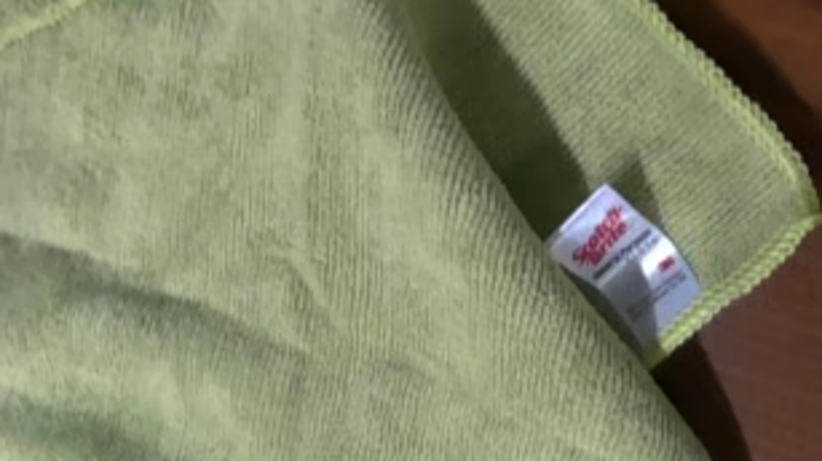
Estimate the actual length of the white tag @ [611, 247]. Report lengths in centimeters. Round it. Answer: 4 centimeters
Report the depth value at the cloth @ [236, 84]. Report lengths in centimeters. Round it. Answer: 22 centimeters
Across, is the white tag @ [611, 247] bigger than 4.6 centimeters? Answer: no
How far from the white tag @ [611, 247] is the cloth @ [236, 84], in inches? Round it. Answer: 4 inches
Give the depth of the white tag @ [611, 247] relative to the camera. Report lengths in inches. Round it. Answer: 8 inches
